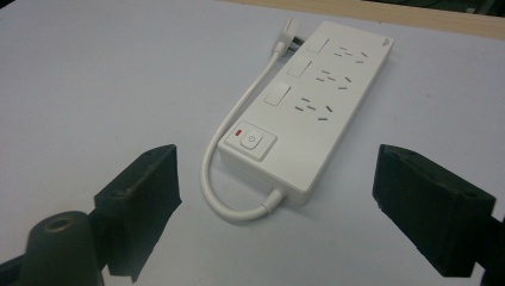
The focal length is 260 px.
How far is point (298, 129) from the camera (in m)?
0.223
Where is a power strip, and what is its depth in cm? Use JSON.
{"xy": [279, 142], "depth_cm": 21.7}
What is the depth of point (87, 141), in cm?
26.6
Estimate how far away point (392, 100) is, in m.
0.265
